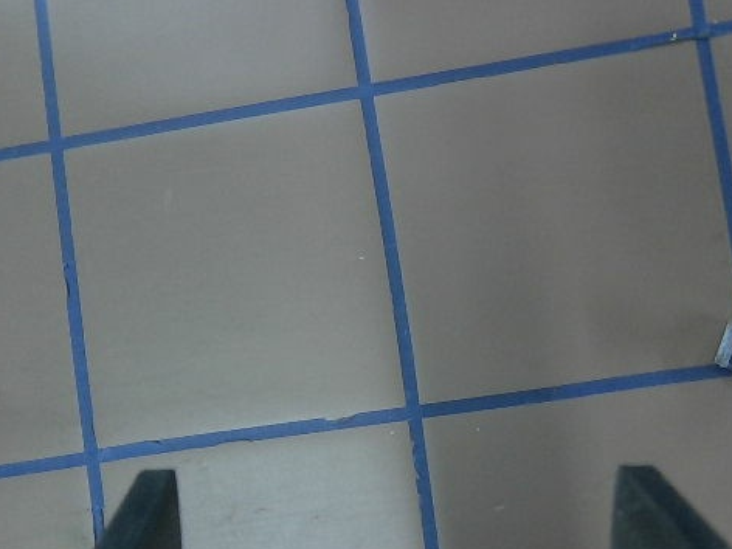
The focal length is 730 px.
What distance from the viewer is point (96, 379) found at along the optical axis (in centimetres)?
52.5

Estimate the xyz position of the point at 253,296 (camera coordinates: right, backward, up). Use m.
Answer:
(-0.082, -0.525, -0.016)

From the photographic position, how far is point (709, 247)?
1.684ft

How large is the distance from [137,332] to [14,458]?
0.130 meters

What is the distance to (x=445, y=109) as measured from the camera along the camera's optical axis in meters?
0.532

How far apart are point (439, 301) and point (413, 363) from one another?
48 mm

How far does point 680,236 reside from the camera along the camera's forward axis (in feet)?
1.690

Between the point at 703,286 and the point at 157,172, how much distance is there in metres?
0.399

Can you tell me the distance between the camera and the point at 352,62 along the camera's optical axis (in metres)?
0.539

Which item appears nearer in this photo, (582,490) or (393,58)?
(582,490)

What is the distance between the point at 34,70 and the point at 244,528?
0.377 metres

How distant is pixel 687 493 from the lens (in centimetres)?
49.7

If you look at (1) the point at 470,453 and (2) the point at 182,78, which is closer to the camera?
(1) the point at 470,453

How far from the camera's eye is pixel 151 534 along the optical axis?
0.392ft

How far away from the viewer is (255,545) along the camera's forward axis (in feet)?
1.665

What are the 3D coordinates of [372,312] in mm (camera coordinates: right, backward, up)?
(5, -520, -27)

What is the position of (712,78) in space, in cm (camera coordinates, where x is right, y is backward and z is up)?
(24.4, -52.5, 13.8)

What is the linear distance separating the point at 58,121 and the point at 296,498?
1.091 feet

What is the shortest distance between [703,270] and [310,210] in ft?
0.913

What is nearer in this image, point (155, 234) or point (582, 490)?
point (582, 490)

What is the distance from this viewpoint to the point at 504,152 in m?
0.527
